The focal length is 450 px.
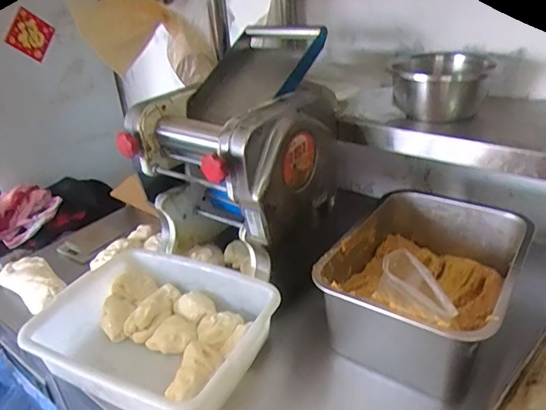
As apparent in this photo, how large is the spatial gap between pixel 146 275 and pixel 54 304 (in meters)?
0.17

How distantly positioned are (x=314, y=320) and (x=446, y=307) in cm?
35.8

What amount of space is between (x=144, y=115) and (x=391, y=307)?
1.711 feet

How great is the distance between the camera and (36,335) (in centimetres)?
71.2

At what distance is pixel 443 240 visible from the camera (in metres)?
0.88

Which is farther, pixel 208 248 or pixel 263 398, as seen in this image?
pixel 208 248

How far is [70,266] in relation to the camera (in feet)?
3.35

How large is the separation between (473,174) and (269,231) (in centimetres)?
55.4

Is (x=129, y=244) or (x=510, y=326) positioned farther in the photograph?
(x=129, y=244)

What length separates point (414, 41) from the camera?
101.6cm

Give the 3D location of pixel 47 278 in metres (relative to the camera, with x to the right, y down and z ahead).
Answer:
(-0.450, 0.147, 0.908)

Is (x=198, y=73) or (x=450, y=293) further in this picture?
(x=198, y=73)

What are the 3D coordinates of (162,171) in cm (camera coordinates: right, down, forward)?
(-20.6, -6.2, 84.6)

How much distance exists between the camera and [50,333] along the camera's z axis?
0.74m

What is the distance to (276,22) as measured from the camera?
3.789 feet

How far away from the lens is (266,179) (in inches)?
27.41

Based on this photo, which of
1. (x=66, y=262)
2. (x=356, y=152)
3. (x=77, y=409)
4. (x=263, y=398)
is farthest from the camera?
(x=356, y=152)

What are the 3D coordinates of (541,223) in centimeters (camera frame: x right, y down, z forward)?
(57.3, 4.0, 97.2)

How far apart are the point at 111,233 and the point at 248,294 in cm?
56.1

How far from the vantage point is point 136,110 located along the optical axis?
78.9 cm

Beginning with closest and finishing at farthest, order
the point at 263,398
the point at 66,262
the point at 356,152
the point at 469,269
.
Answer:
the point at 263,398 < the point at 469,269 < the point at 66,262 < the point at 356,152

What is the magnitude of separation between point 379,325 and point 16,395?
1.03 metres

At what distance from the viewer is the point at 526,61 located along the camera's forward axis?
859 mm
